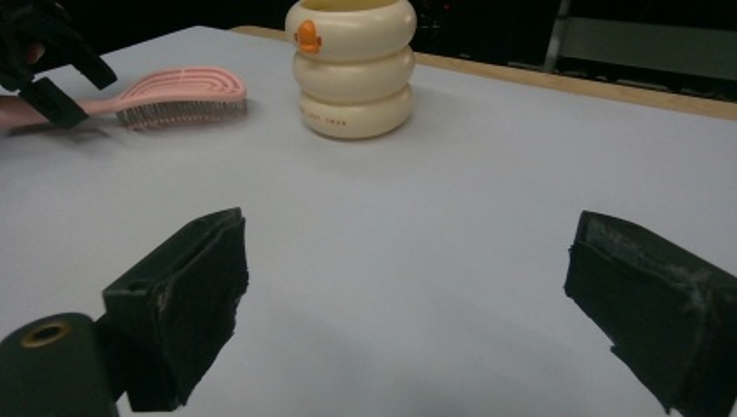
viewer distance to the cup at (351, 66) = 28 cm
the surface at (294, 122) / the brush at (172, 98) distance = 11 cm
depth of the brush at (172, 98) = 33 cm
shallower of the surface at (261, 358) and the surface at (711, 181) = the surface at (261, 358)
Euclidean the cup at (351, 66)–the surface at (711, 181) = 26 cm
